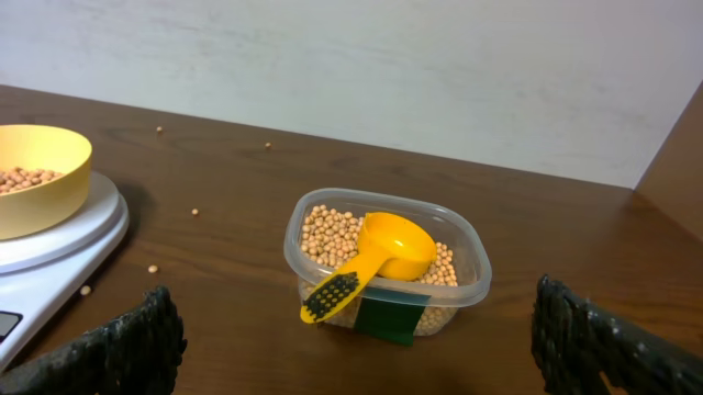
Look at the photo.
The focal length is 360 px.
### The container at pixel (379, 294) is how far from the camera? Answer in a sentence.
The camera is separated from the container at pixel (379, 294) by 23.6 centimeters.

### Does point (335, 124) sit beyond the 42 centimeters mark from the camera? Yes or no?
yes

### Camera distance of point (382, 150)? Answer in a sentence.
The distance from the camera to point (382, 150) is 60.9 centimeters.

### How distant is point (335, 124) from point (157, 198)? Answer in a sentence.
Between point (157, 198) and point (335, 124), the distance is 30.8 centimeters.

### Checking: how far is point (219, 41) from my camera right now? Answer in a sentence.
Relative to the camera, point (219, 41) sits at a depth of 53.5 centimeters.

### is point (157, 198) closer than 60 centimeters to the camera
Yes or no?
yes

